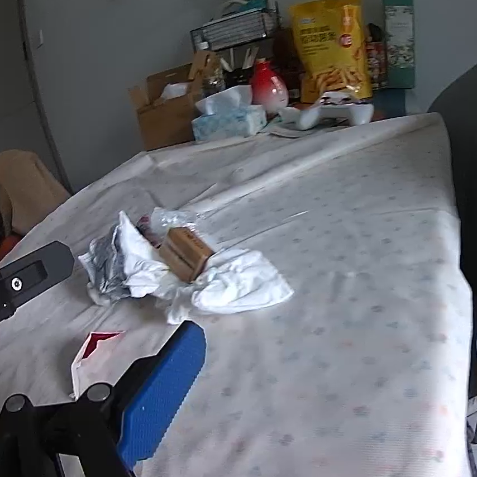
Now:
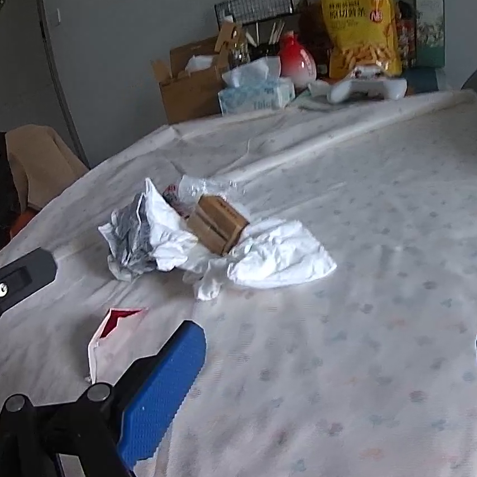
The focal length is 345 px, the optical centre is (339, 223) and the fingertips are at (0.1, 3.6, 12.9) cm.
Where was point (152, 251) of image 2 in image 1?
[126, 280]
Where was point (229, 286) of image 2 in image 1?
[196, 311]
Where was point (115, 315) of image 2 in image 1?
[95, 337]
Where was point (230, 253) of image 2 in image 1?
[196, 281]
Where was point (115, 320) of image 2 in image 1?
[95, 343]
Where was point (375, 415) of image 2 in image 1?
[322, 427]
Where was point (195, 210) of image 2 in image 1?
[165, 241]
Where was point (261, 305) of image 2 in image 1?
[225, 328]
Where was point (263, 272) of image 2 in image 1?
[225, 299]
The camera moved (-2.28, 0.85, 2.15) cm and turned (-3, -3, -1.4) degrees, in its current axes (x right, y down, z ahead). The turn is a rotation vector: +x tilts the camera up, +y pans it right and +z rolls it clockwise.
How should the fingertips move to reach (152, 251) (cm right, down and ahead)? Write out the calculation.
In image 1: (126, 280)
Lens distortion: too large to triangulate
Depth by eye ≈ 22.4 cm
Right of the camera ≈ -13.7 cm
Down from the camera ≈ 2.1 cm
Offset = (right, down, depth) − fingertips = (-13.7, 2.1, 22.4) − (0.1, 3.6, 12.9) = (-13.8, -1.5, 9.5) cm
Between the fingers? no
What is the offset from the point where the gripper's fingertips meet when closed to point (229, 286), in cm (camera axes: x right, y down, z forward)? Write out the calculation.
In image 1: (196, 311)
Lens distortion: too large to triangulate
Depth by eye ≈ 26.0 cm
Right of the camera ≈ -8.7 cm
Down from the camera ≈ 5.0 cm
Offset = (right, down, depth) − fingertips = (-8.7, 5.0, 26.0) − (0.1, 3.6, 12.9) = (-8.8, 1.4, 13.1) cm
Between the fingers? no
